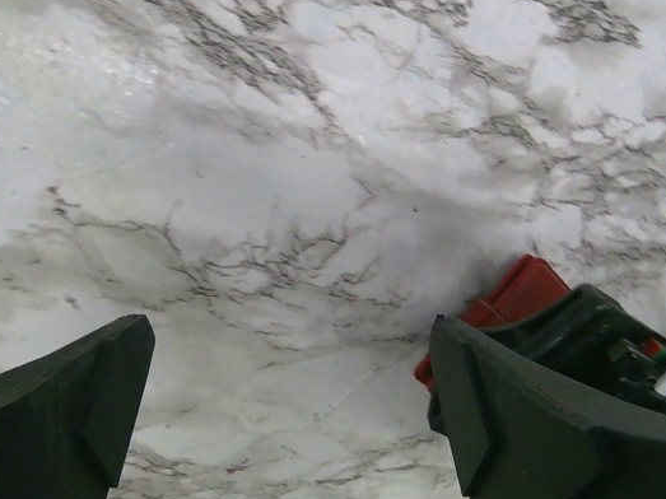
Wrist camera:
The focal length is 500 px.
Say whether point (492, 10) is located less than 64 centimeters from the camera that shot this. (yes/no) yes
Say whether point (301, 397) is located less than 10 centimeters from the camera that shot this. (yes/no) no
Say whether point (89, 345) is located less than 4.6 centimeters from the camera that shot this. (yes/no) no
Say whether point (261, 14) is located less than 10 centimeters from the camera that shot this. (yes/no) no
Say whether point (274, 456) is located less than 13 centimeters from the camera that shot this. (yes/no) no
